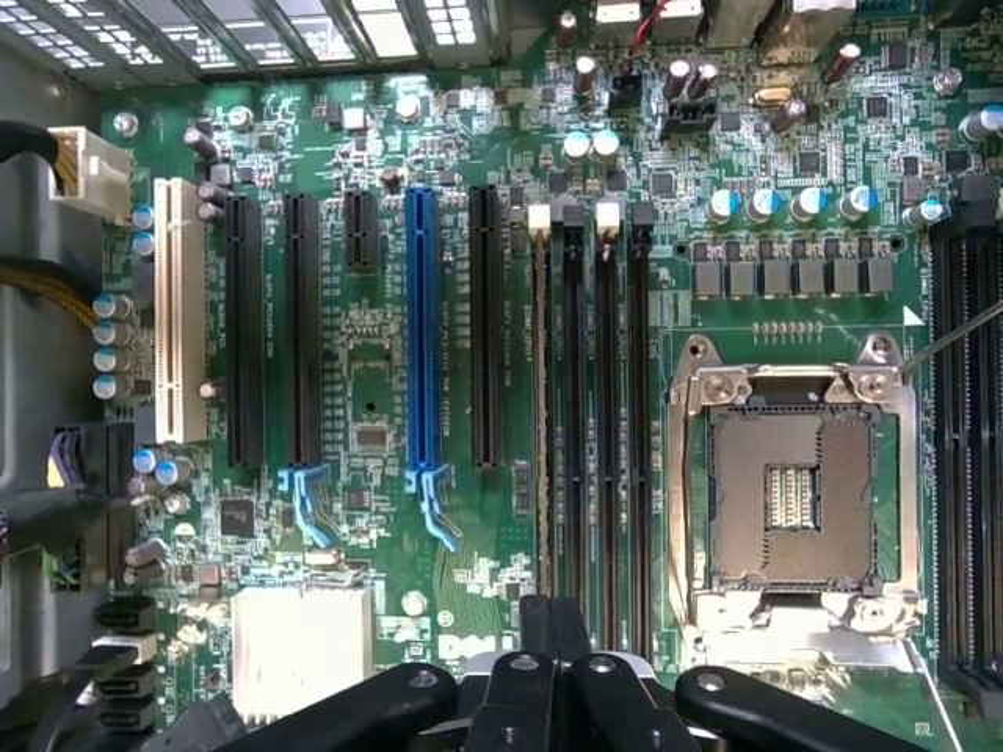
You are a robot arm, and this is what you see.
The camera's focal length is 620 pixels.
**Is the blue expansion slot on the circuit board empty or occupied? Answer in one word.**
Empty

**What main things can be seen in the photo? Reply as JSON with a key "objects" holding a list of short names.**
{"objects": ["green circuit board", "processor socket", "memory slots", "expansion slots", "heatsink", "capacitors", "cables", "black gripper"]}

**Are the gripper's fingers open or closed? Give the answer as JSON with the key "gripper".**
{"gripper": "closed"}

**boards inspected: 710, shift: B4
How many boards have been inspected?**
710 boards

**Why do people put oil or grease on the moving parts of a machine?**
It cuts down friction, so the parts move smoothly and wear out more slowly.

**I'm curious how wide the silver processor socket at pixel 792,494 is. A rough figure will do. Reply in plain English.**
Around 78 mm, I'd say.

